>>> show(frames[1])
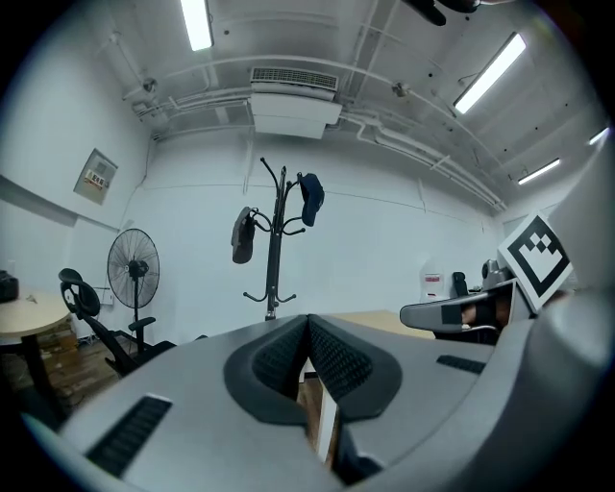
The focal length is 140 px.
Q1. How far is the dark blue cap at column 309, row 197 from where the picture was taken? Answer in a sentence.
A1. The dark blue cap at column 309, row 197 lies at roughly 2.2 feet from the camera.

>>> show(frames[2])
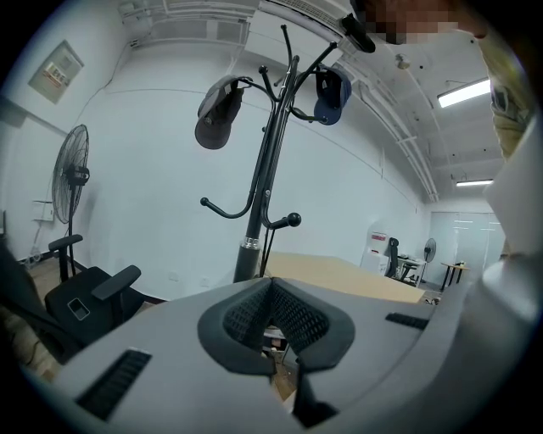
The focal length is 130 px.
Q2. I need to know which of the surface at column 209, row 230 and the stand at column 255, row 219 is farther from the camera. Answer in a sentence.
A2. Looking at the surface at column 209, row 230 and the stand at column 255, row 219, the one further back is the surface at column 209, row 230.

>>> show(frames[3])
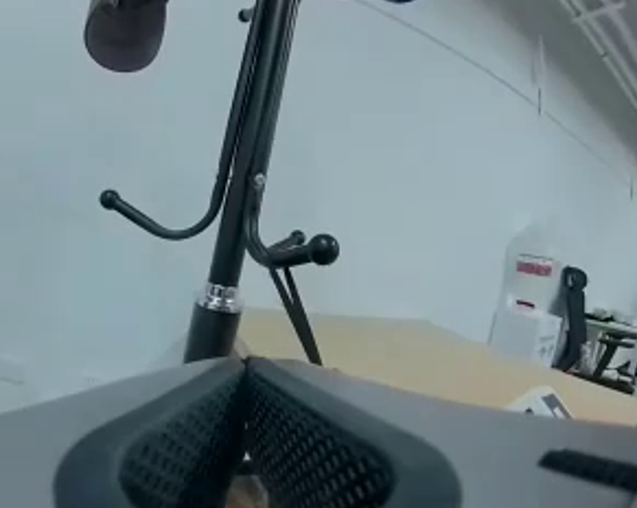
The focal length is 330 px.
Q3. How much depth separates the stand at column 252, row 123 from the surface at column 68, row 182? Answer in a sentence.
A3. The surface at column 68, row 182 is farther from the camera than the stand at column 252, row 123 by 1.8 feet.

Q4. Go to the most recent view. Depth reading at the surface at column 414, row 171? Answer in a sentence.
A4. From where the picture was taken, the surface at column 414, row 171 is about 5.1 feet away.

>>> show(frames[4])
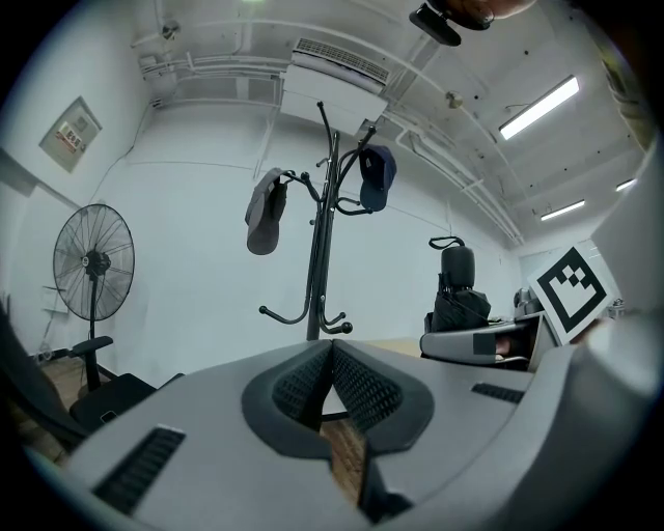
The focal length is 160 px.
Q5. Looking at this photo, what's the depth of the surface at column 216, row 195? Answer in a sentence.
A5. The range from the camera to the surface at column 216, row 195 is 3.7 feet.

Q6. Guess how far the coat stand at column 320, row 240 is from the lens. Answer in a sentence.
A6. The camera depth at the coat stand at column 320, row 240 is 1.4 feet.

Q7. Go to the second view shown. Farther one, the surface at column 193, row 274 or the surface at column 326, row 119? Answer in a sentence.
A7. Comparing the surface at column 326, row 119 and the surface at column 193, row 274, the more distant object is the surface at column 193, row 274.

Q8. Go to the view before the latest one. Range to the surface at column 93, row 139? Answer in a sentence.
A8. Judging by eye, the surface at column 93, row 139 is 2.9 feet from the camera.

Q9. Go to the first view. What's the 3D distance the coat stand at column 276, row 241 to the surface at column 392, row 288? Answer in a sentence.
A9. The distance from the coat stand at column 276, row 241 to the surface at column 392, row 288 is 5.5 feet.

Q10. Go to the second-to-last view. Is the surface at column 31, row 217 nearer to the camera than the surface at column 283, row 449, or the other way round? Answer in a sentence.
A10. Comparing the surface at column 283, row 449 and the surface at column 31, row 217, the smaller distance from the camera belongs to the surface at column 283, row 449.

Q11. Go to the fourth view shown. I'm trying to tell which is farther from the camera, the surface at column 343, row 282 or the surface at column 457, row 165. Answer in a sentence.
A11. Between the surface at column 343, row 282 and the surface at column 457, row 165, the greater distance from the camera belongs to the surface at column 457, row 165.

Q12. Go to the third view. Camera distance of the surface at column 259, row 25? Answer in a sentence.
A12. The photo places the surface at column 259, row 25 at a depth of 1.0 feet.

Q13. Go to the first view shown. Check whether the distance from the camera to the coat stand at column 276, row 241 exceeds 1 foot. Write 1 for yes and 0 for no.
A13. 1

